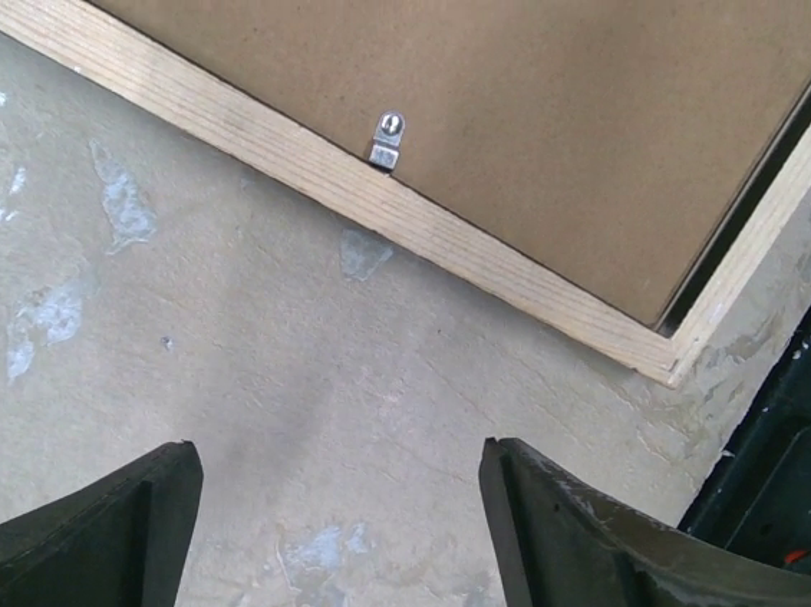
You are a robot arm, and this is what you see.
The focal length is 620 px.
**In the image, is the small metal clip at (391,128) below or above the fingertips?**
above

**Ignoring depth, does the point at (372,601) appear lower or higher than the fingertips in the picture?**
lower

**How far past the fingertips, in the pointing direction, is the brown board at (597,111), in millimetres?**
around 97 mm

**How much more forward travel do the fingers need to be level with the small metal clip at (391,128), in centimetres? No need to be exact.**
around 8 cm

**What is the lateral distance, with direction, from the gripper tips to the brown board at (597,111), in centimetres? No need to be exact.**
right: 7 cm

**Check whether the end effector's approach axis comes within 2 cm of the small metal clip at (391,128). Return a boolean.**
false

